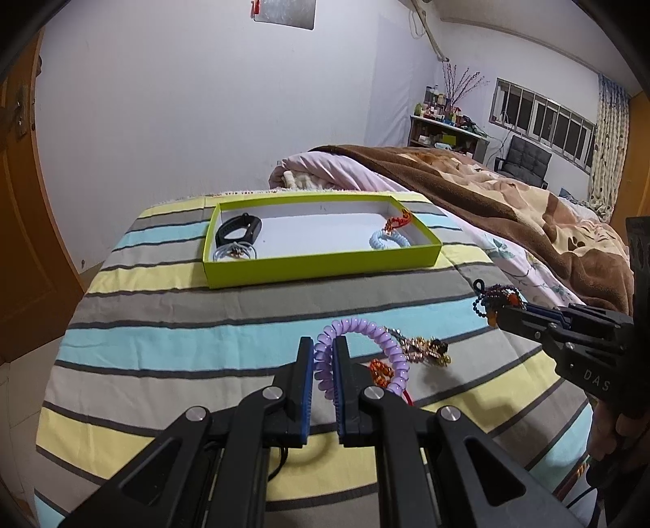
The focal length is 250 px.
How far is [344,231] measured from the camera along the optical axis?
1.140 feet

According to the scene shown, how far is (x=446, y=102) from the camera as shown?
1.87 m

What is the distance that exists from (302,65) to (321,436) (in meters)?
1.60

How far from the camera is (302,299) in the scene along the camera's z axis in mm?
243

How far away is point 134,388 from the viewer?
0.15 meters

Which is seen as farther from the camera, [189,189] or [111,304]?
[189,189]

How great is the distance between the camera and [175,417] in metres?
0.14

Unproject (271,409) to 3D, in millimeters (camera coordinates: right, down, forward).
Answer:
(-16, 41, 70)

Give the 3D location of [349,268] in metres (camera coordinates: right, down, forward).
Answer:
(0.031, -0.012, 0.267)

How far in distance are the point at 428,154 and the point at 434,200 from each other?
1.551ft

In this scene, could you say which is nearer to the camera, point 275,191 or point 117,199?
point 275,191

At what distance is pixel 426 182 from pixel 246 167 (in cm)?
98.7

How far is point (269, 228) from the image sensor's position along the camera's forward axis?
0.34 m

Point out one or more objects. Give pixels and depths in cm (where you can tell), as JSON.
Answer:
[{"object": "lilac spiral coil bracelet", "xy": [366, 329]}, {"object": "red-and-orange knotted cord charm", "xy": [399, 222]}, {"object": "pale blue spiral coil band", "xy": [389, 240]}, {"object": "black wristband", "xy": [238, 228], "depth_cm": 33.3}, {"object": "white floor", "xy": [321, 235], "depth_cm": 33.4}, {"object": "small clear-and-silver looped bracelet", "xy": [236, 252]}]

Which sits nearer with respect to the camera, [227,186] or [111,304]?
[111,304]

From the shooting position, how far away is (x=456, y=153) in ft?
4.54

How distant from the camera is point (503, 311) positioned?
14.6cm

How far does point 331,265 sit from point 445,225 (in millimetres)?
265
